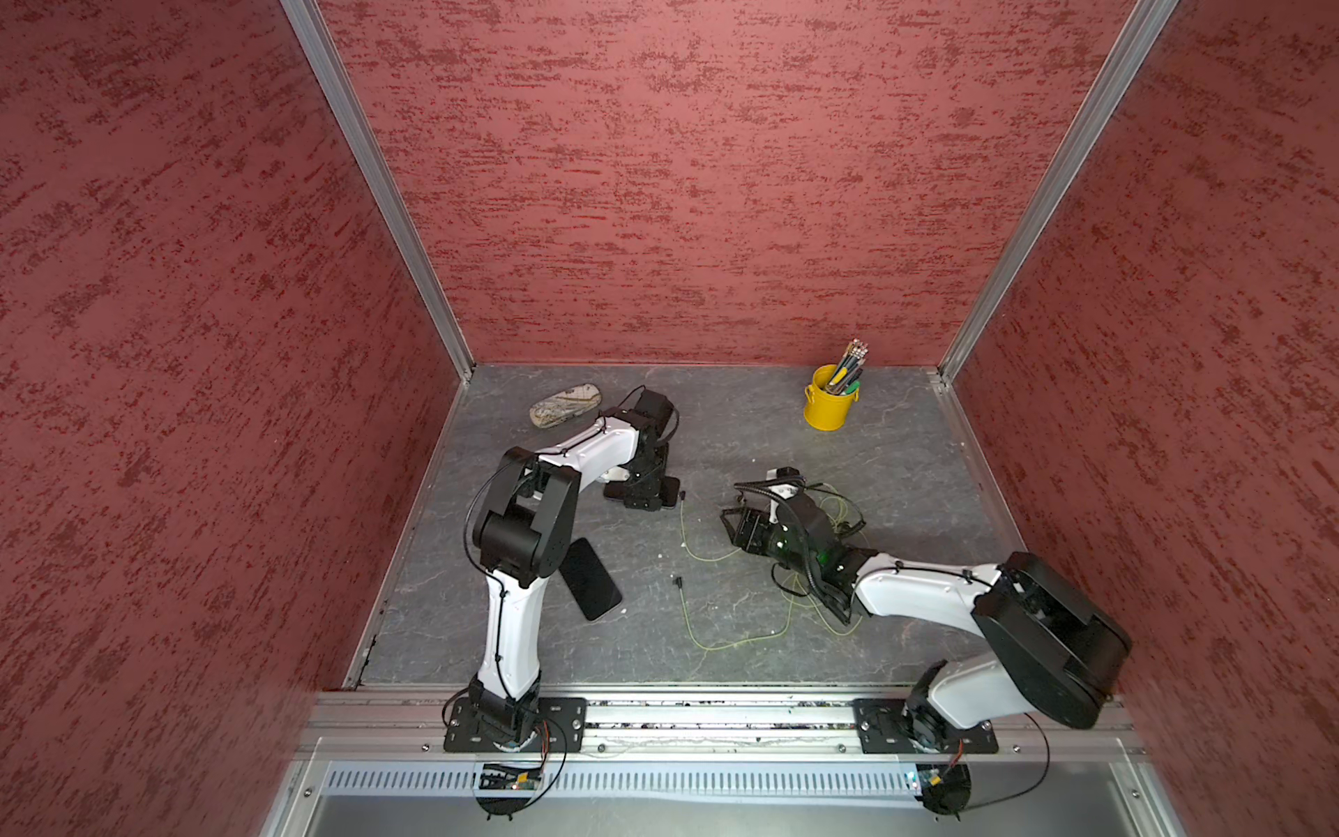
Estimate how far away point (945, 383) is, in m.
1.271
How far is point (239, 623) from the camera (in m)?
0.637
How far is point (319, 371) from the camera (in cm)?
77.6
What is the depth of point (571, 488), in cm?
55.2
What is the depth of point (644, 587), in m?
0.899
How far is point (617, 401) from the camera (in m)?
1.179
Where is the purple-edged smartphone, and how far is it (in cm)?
(598, 593), 91.3 cm
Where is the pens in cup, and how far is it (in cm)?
(846, 378), 104.7 cm
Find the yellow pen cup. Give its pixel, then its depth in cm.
(826, 411), 109.5 cm
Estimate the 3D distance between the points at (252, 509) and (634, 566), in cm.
55.9
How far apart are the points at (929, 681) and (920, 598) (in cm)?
19.9
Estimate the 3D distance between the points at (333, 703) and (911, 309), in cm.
131.3
